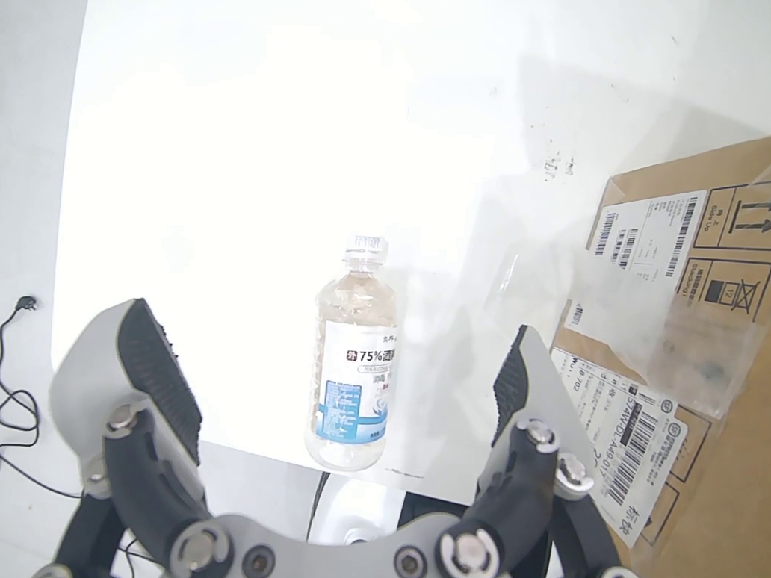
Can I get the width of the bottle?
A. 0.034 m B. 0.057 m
B
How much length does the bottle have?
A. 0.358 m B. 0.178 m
B
